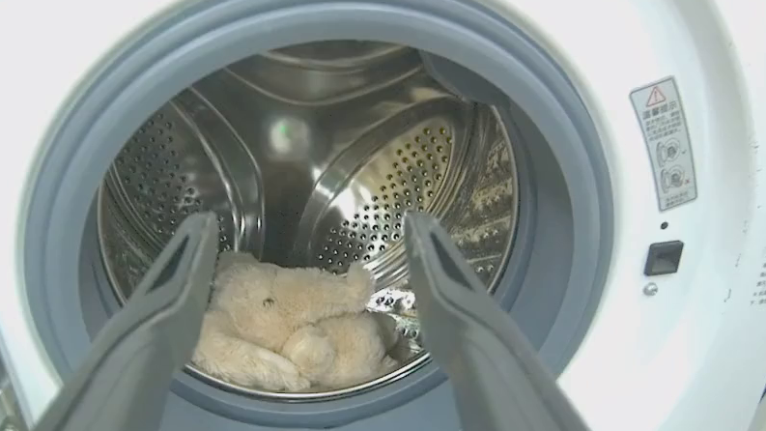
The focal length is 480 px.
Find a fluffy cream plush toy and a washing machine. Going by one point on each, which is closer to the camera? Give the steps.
Fluffy cream plush toy: pixel (291, 339), depth ≈ 44.8 cm
Washing machine: pixel (46, 54), depth ≈ 21.8 cm
Comparison: 21.8 < 44.8
Closer: washing machine
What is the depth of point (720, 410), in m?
0.329
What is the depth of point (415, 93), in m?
0.650
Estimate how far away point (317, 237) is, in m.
0.700
